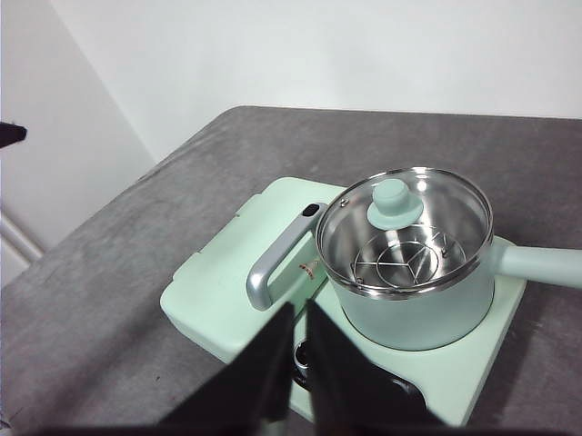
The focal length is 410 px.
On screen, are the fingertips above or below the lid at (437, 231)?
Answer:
Below
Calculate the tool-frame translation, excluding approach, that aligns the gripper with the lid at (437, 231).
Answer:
Right 14.0 centimetres, then down 9.1 centimetres
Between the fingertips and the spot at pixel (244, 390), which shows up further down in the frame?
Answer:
The spot at pixel (244, 390)
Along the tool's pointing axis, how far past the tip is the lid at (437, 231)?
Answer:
27.4 centimetres
